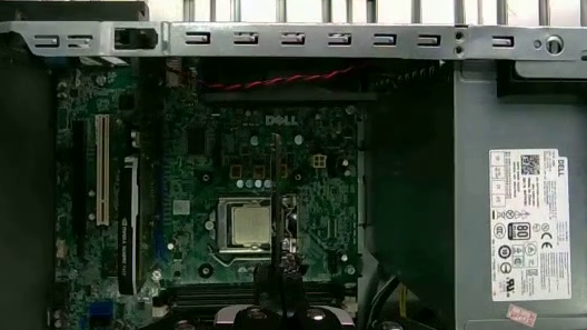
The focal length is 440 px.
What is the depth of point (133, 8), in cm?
23.2
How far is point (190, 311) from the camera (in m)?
0.348
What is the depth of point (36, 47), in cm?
19.8
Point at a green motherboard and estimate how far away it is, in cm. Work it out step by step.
Position in the image: (208, 236)
Endpoints: (57, 211), (357, 215)
Size in pixels = √((357 - 57)² + (215 - 211)²) = 300 px
Actual size ≈ 24.3 cm
Depth = focal length × actual size / size in pixels = 440 × 24.3 / 300 = 35.6 cm
